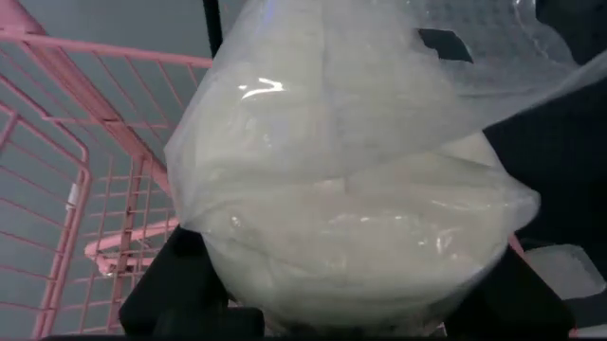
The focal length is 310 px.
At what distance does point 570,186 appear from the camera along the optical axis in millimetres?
575

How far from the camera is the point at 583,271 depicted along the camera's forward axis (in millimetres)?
392

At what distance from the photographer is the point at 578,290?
0.381 meters

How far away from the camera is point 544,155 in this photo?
490 mm

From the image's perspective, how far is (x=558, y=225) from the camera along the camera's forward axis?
533 mm

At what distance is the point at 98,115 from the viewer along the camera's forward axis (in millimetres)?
355

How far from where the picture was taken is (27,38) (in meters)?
0.268
